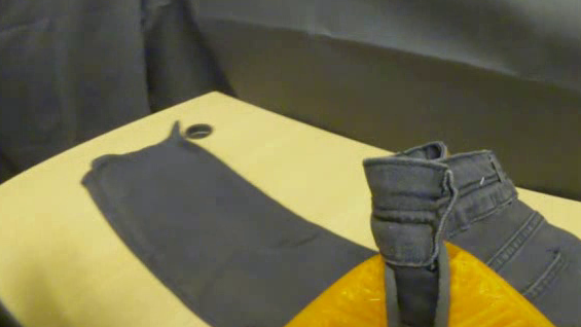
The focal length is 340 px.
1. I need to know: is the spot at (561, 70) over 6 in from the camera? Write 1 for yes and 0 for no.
1
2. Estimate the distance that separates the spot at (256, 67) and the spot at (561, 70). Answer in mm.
Around 554 mm.
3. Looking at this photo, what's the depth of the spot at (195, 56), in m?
Looks like 0.747 m.
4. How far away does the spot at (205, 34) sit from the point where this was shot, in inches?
The depth is 27.3 in.
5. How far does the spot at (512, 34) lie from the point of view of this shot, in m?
The spot at (512, 34) sits about 0.319 m away.
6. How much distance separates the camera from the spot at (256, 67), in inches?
Maybe 25.8 in.
